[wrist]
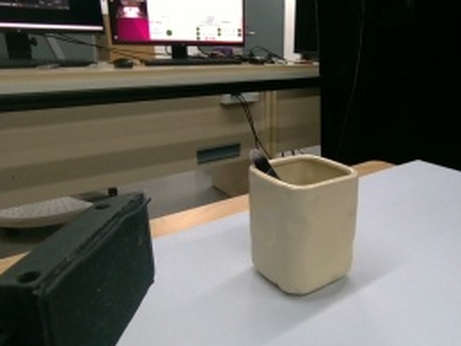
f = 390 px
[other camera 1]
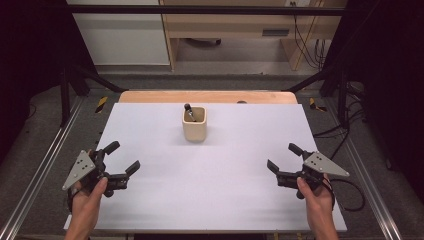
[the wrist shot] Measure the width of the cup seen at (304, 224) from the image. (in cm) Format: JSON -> {"result_cm": 9.5}
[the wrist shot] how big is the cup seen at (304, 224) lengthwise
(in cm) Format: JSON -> {"result_cm": 13.6}
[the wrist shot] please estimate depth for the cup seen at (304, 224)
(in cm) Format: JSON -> {"result_cm": 31.4}
